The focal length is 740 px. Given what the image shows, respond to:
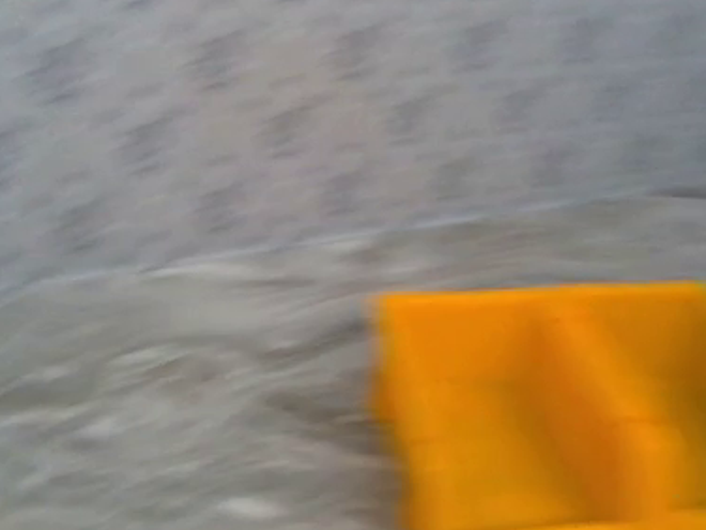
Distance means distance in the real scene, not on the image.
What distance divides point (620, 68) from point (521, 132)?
0.119 meters

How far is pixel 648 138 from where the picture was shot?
79.1 cm

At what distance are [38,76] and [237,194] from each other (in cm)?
18.5

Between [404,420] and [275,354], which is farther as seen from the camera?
[275,354]

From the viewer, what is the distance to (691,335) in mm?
519

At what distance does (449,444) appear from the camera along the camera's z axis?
46.8 centimetres

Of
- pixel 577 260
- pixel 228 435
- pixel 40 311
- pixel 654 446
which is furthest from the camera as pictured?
pixel 577 260

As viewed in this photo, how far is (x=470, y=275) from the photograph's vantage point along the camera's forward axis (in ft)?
2.097

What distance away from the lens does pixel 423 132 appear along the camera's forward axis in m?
0.672

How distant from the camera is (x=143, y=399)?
0.483m

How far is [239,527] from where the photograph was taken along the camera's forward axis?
40.8 centimetres

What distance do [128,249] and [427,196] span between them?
0.282m

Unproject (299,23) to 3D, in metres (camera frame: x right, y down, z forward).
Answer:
(-0.042, -0.188, 0.571)

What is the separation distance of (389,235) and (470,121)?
0.427 ft

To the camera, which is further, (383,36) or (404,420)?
(383,36)

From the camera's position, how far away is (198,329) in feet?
1.792

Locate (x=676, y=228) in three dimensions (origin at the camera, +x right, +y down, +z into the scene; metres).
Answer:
(0.321, -0.036, 0.739)

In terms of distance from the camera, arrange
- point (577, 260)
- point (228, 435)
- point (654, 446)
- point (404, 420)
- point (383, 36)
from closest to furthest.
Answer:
point (654, 446)
point (404, 420)
point (228, 435)
point (383, 36)
point (577, 260)

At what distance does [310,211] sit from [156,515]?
1.076ft

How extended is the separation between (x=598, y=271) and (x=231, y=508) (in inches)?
15.71

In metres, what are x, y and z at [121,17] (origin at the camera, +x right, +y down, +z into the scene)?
(-0.165, -0.176, 0.516)

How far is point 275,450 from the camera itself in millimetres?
457

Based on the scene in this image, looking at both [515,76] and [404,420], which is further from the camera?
[515,76]
